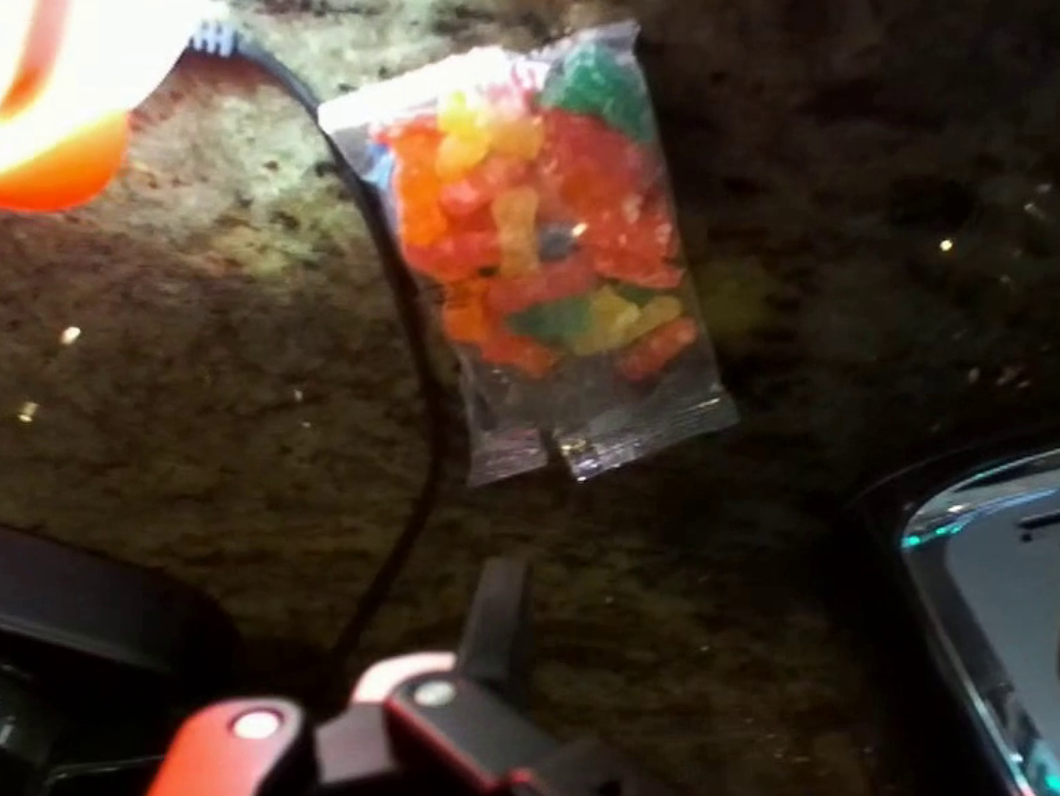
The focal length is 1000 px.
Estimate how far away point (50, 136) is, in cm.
18.6
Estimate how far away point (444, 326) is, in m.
0.299
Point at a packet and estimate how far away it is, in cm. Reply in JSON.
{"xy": [498, 144], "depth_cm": 26.4}
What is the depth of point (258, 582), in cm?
40.4
